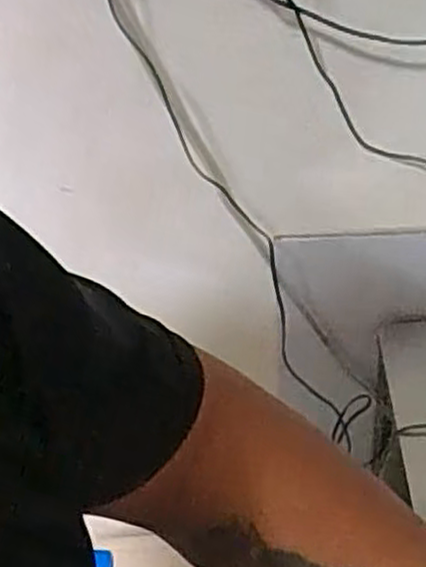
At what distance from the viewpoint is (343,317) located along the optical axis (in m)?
0.716

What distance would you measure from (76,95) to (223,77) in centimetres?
10.6

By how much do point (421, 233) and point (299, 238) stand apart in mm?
104

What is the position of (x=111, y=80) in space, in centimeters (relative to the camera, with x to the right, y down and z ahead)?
(-6.9, -14.0, 54.9)

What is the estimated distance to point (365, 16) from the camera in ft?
1.863

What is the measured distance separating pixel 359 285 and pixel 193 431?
368 millimetres

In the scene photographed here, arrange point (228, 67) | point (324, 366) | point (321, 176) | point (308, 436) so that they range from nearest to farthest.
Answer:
1. point (308, 436)
2. point (228, 67)
3. point (321, 176)
4. point (324, 366)

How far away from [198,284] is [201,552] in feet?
1.046

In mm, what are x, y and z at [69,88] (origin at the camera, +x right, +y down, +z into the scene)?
(-101, -137, 563)

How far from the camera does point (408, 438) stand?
0.635m

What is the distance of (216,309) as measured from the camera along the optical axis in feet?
2.226

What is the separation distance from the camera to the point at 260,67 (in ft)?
1.795

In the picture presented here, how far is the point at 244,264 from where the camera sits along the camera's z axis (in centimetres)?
63.6

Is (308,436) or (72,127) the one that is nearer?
(308,436)

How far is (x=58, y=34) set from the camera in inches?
21.03

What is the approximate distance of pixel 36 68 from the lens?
21.99 inches

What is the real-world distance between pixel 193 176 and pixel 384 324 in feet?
0.827

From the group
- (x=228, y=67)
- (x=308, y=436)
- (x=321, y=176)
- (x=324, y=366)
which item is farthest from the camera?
(x=324, y=366)

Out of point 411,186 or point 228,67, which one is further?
point 411,186

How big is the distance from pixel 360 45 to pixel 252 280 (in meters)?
0.209

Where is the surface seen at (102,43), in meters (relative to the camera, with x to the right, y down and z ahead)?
(-0.073, -0.160, 0.532)

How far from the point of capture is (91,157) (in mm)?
597
